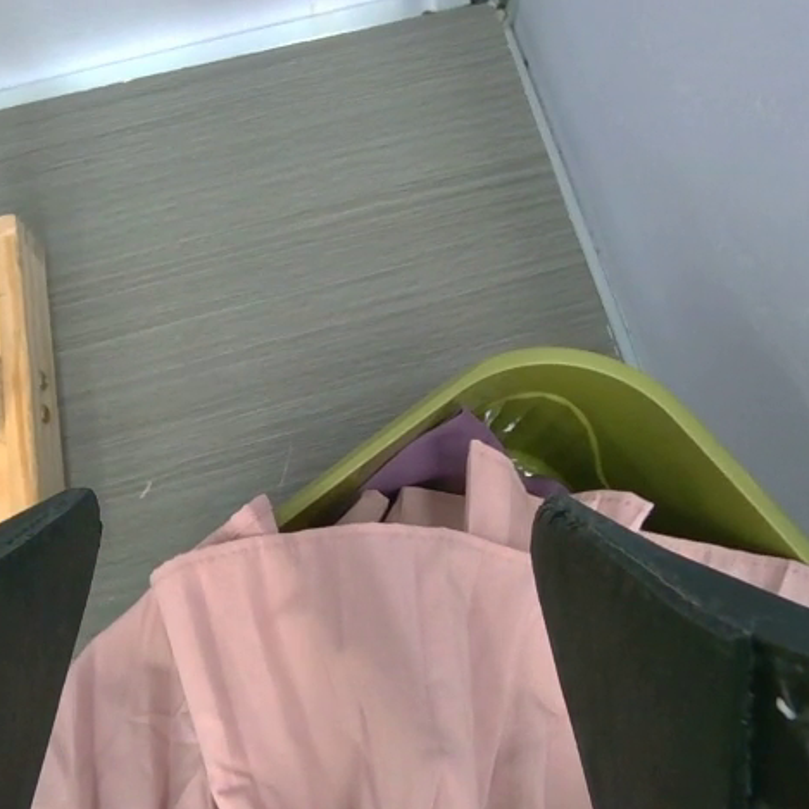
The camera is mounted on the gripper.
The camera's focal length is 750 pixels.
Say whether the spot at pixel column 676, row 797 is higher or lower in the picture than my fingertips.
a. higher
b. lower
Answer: b.
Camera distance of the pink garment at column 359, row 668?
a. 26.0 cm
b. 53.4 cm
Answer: a.
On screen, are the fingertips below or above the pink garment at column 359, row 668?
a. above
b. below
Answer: a.
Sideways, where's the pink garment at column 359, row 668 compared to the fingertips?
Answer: Right 1.6 cm.
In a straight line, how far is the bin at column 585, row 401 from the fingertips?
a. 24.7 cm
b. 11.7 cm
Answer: a.
